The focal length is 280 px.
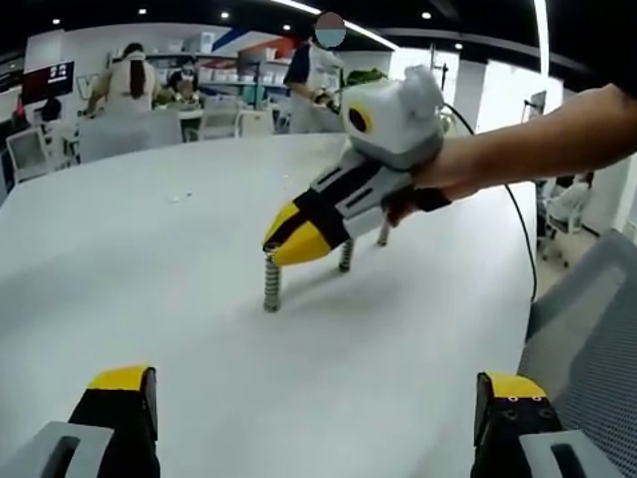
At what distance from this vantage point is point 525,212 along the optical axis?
701 mm

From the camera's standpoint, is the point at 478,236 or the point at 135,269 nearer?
the point at 135,269

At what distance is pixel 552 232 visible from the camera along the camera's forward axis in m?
2.726

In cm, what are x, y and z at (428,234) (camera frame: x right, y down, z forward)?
(19.0, -0.9, 46.7)

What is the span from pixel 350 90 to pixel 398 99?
0.047m

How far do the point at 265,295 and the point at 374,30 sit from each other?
6253 millimetres

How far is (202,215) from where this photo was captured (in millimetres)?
436

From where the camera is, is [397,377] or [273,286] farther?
[273,286]

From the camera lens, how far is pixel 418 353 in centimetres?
23.3

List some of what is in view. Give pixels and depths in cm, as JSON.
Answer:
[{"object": "slim upright metal pin", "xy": [271, 299], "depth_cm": 26.5}]

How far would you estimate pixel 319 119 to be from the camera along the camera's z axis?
158.8cm

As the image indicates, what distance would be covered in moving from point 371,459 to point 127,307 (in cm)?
25.8

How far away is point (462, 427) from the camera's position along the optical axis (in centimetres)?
16.2

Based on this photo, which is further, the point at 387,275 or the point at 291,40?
the point at 291,40

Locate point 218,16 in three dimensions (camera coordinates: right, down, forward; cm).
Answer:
(-178.8, -391.4, 360.3)

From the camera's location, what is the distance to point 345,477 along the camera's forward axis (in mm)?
131

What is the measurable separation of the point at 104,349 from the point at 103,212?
33.6cm

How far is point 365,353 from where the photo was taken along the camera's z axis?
0.756 ft
